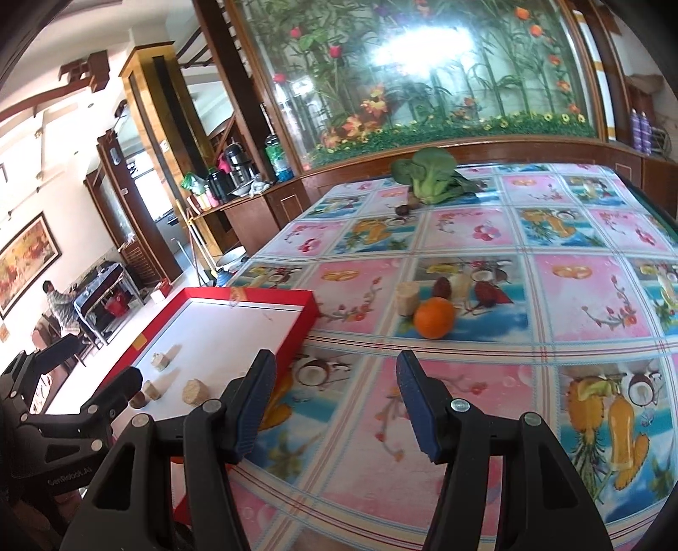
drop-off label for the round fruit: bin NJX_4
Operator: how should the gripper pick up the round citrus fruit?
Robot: light grip around its middle, don't squeeze
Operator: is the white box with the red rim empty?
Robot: No, there are a few small pieces in it.
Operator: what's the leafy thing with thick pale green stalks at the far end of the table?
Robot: bok choy
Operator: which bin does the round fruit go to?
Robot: bin NJX_4
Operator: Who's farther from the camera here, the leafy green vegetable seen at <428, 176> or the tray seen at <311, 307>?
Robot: The leafy green vegetable.
